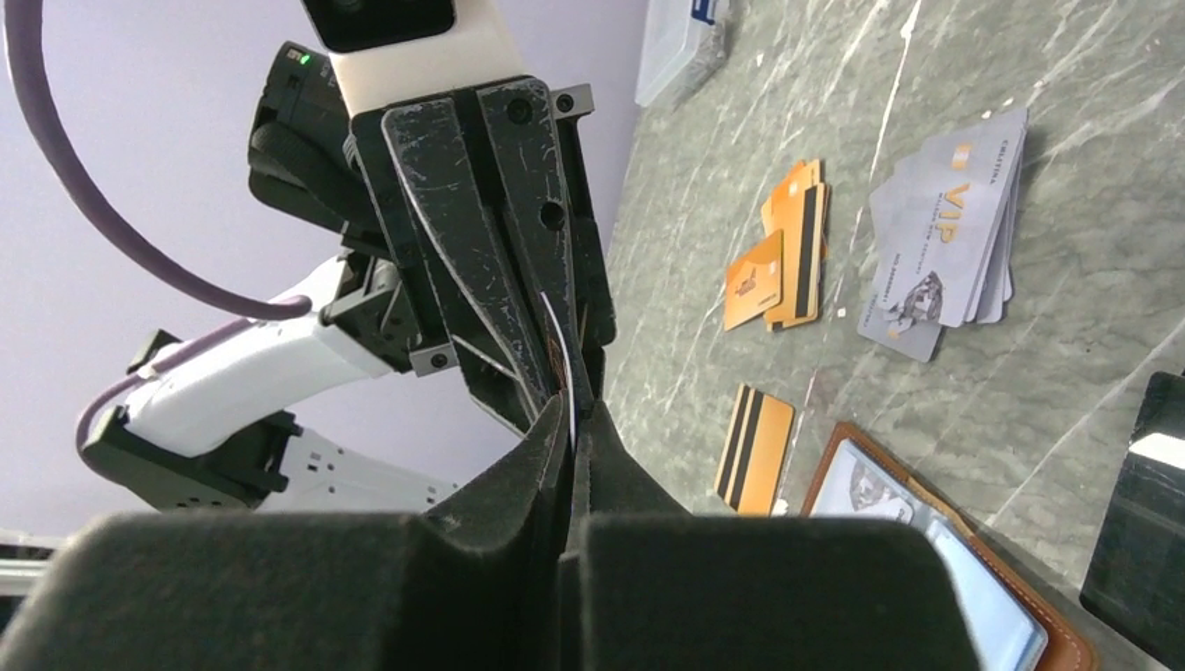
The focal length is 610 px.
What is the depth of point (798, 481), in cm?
36.5
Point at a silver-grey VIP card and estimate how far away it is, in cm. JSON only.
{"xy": [964, 164], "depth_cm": 27.0}
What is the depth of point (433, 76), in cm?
19.0
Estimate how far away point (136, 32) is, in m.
0.659
